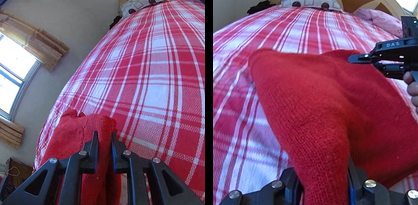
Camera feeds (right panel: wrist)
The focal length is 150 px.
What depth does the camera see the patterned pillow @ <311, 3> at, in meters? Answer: 1.101 meters
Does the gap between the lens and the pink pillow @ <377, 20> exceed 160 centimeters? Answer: no
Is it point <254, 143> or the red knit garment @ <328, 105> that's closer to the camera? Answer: the red knit garment @ <328, 105>
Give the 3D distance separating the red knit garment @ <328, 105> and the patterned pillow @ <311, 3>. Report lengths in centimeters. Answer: 135.2 centimeters
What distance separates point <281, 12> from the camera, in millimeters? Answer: 779 millimeters
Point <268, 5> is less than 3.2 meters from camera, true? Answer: yes
